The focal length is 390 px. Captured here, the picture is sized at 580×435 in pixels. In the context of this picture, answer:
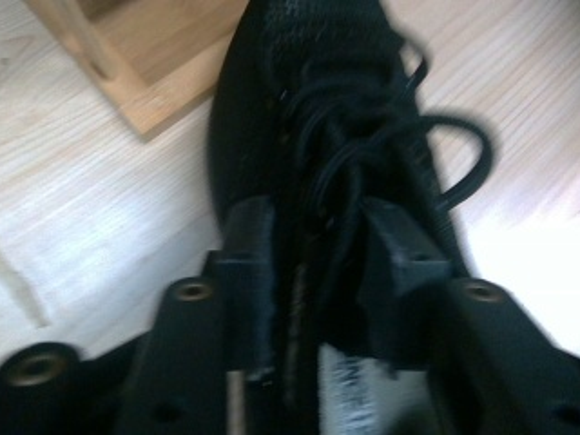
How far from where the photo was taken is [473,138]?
0.23 m

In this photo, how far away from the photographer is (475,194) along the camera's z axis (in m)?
0.22

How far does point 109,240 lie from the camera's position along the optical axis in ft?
0.62

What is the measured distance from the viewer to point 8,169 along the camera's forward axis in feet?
0.64

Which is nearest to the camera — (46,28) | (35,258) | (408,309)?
(408,309)

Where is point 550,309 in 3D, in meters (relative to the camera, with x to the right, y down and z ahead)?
(0.131, 0.046, 0.201)

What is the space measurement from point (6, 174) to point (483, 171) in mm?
251

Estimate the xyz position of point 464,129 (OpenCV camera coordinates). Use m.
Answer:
(0.098, -0.049, 0.223)

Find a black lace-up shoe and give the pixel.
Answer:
(328, 109)

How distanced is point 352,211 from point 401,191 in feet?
0.06

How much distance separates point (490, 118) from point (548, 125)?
35 mm

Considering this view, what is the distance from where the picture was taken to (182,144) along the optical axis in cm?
20.8

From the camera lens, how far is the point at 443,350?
0.241ft

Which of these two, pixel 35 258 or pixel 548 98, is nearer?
pixel 35 258

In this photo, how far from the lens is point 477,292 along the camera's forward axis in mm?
73

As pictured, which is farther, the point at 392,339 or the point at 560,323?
the point at 560,323

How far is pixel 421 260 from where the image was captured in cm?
7.8
